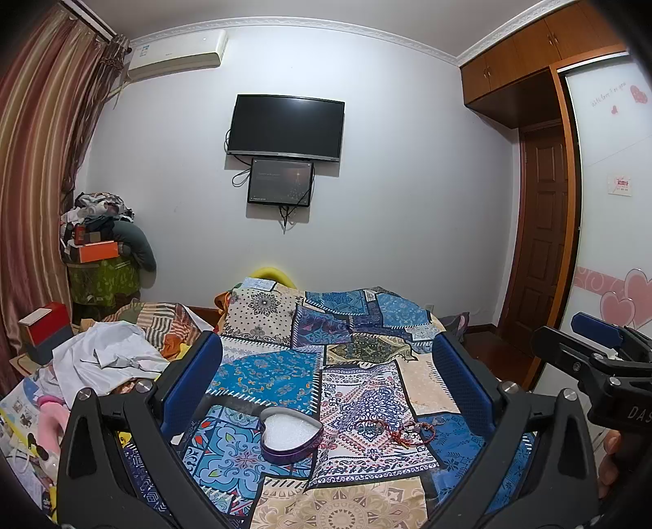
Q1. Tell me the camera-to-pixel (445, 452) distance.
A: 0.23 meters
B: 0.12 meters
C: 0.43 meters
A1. A

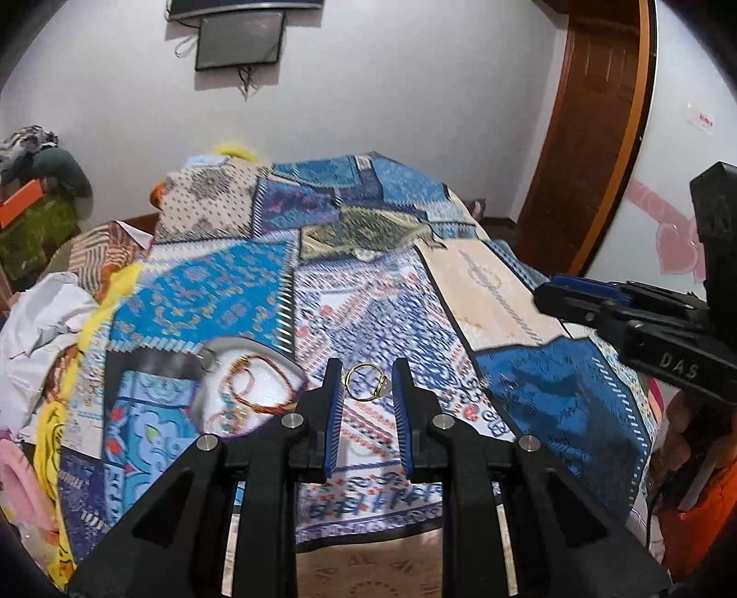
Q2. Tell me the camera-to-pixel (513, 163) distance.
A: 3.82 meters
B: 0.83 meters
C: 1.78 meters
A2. C

